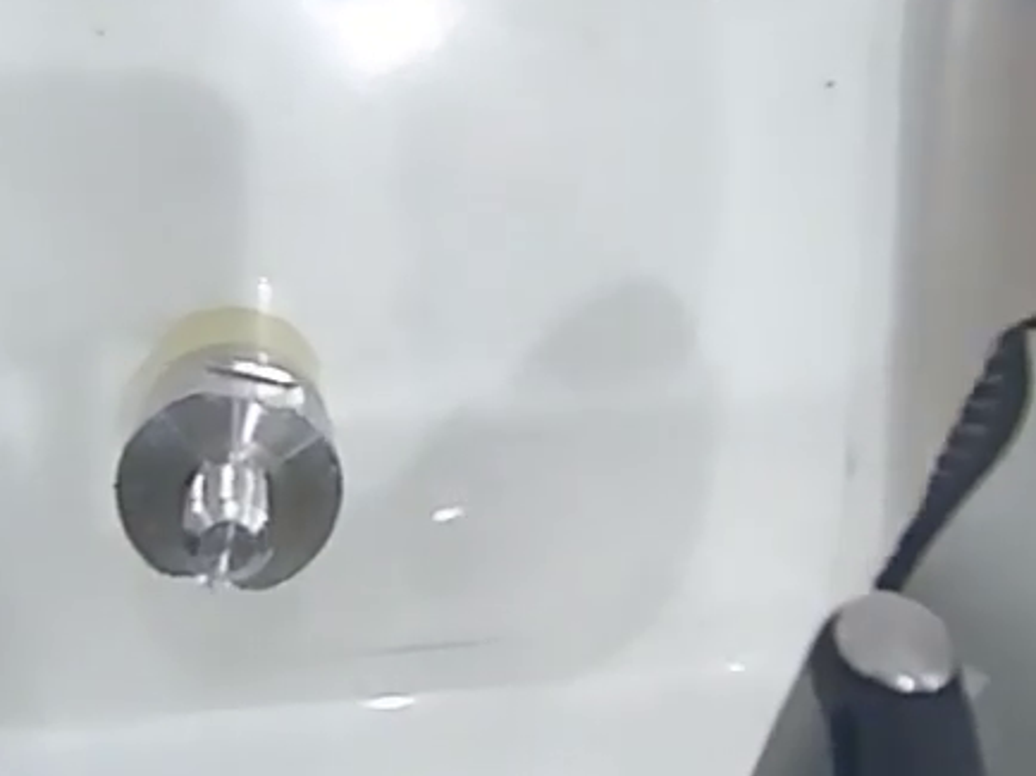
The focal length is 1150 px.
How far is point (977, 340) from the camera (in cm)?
16.5
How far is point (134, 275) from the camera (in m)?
0.166
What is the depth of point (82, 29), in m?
0.158
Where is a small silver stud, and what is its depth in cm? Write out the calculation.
Pixel: (225, 502)
Endpoints: (118, 456), (341, 476)
Apparent span = √((341 - 118)² + (476 - 456)²) = 224 px
Physical span ≈ 2.5 cm
Depth = focal length × physical span / apparent span = 1150 × 2.5 / 224 = 12.8 cm
